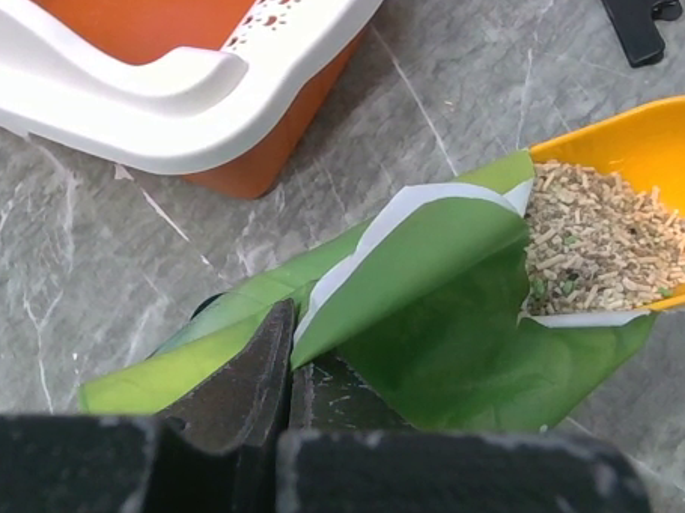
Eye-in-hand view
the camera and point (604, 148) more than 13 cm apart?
yes

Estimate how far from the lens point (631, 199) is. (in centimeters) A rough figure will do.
20 cm

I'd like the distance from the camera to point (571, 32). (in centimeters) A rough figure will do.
40 cm

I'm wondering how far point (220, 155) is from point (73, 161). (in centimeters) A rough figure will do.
21 cm

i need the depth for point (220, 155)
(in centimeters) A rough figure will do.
28 cm

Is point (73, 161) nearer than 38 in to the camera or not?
yes

